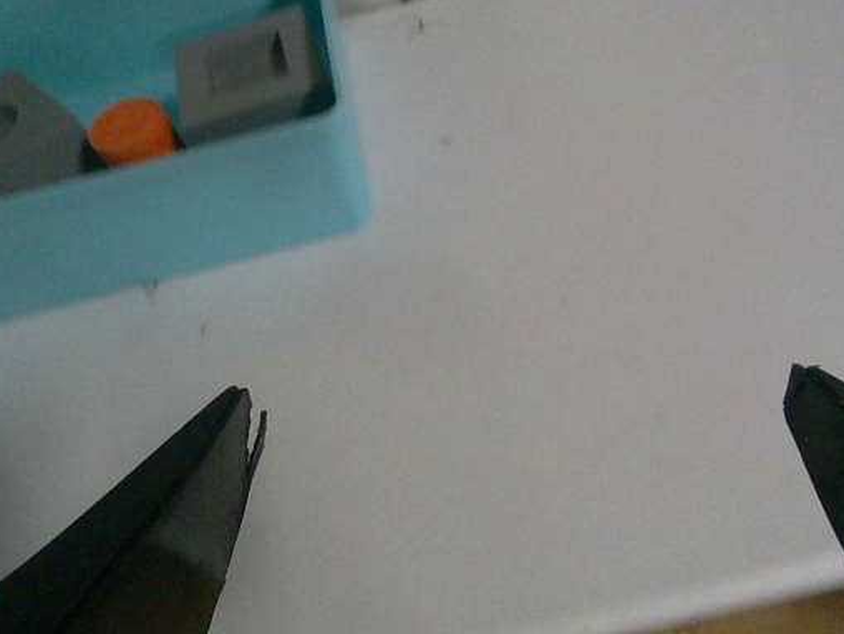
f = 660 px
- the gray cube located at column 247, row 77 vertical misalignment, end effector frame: 46 mm down
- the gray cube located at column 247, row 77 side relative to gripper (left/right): left
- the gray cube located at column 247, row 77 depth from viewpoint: 409 mm
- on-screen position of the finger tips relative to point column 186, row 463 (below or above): above
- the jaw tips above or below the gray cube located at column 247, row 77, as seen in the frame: below
